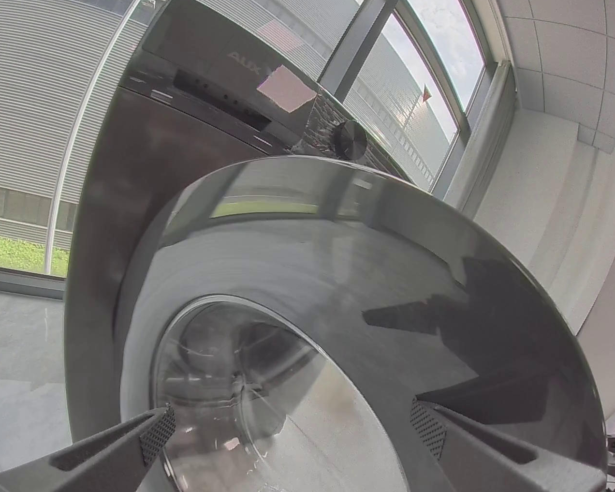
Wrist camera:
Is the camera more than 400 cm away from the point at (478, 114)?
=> No
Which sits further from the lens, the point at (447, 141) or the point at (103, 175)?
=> The point at (447, 141)
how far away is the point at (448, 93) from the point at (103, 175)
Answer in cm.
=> 220.3 cm
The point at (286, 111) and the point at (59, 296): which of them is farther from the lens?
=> The point at (59, 296)
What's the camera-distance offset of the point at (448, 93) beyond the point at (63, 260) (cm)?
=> 92.2 cm
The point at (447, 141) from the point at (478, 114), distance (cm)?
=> 42.0 cm
